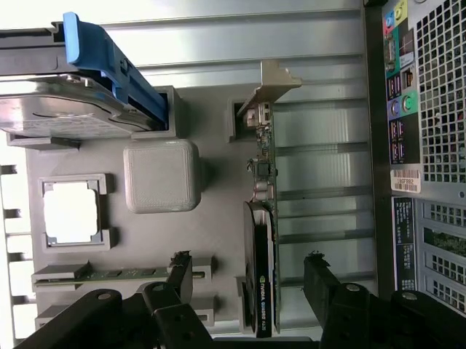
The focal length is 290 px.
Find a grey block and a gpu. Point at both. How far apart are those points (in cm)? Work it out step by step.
Grey block: pixel (162, 177), depth ≈ 11.2 cm
Gpu: pixel (261, 291), depth ≈ 18.0 cm
Difference across the image ≈ 8.5 cm
Depth difference = 18.0 − 11.2 = 6.8 cm
Total distance = √(difference across the image² + depth difference²) = √(8.5² + 6.8²) = 10.9 cm
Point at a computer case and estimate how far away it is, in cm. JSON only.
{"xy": [422, 146], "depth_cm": 20.0}
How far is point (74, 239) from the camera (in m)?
0.237
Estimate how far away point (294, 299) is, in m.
0.260
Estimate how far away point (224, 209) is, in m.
0.254
